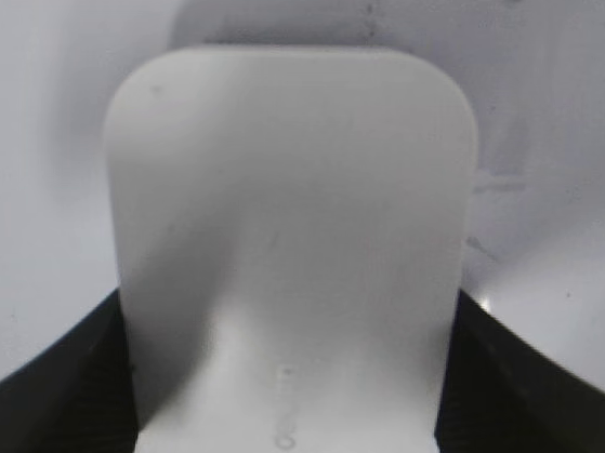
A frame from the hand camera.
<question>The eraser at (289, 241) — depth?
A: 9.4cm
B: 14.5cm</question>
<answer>A</answer>
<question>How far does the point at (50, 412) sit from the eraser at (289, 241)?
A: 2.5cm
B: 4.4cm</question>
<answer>B</answer>
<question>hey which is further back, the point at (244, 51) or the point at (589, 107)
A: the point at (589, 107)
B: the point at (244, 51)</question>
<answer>A</answer>
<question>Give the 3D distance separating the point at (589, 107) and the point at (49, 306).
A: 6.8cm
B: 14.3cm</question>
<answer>B</answer>
